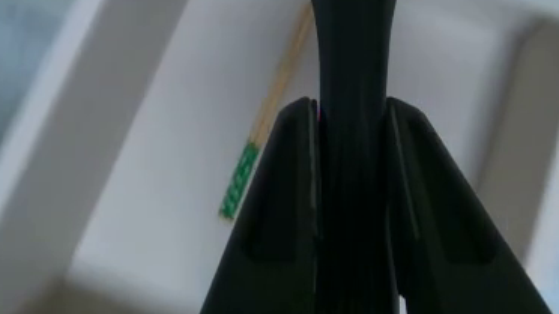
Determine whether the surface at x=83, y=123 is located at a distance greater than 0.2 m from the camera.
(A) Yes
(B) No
A
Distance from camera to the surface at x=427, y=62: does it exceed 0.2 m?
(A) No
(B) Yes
B
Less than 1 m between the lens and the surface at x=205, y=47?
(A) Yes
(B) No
A
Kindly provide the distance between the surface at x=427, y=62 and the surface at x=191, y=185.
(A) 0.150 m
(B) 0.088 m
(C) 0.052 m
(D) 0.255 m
D
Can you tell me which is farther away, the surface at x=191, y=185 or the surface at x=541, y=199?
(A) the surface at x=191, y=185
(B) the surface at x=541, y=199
A
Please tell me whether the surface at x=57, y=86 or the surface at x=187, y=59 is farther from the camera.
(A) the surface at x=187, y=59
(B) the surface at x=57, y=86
A
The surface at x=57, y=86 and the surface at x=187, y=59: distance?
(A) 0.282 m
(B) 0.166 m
B
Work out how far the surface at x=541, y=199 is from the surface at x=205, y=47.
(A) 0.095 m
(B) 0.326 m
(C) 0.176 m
B
